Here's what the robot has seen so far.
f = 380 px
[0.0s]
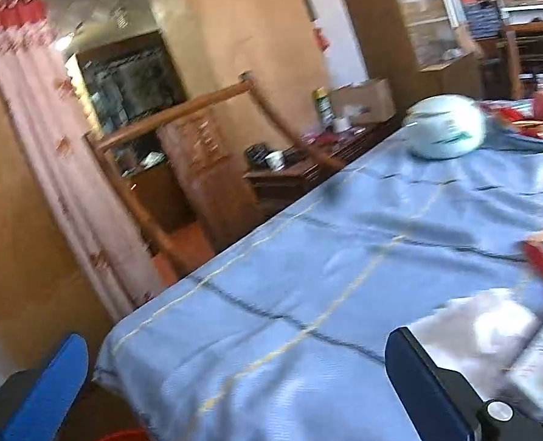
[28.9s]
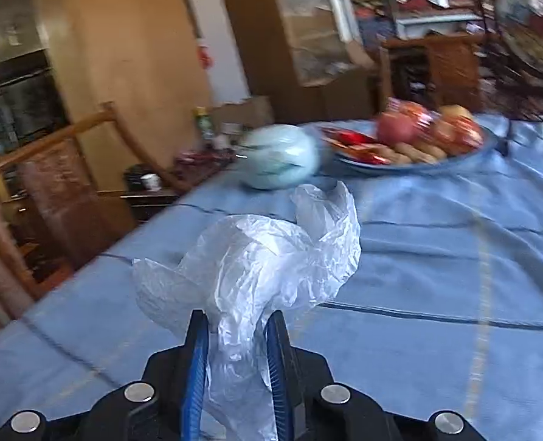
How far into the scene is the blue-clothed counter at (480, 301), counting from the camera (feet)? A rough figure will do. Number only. 1
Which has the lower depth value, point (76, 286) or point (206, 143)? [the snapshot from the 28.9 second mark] point (76, 286)
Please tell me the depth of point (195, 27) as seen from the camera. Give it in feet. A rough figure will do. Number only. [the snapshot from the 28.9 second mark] 8
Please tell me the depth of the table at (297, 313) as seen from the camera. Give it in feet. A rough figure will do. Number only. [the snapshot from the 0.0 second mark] 1
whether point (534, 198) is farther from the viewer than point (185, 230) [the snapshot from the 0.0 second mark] nope
